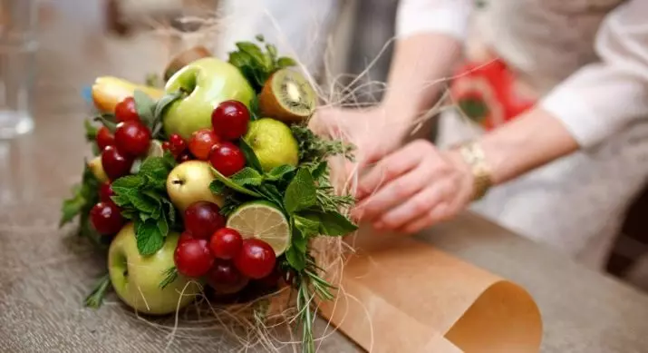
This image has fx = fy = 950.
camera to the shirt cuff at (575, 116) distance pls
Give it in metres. It's roughly 1.028 metres from the lens.
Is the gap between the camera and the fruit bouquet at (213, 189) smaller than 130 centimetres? yes
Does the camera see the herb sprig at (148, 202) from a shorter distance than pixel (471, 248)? yes
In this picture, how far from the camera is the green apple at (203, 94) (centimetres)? Approximately 78.0 centimetres.
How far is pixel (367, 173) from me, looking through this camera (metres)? It's 0.870 metres away.
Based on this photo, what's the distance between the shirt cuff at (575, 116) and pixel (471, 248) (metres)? ~0.183 metres
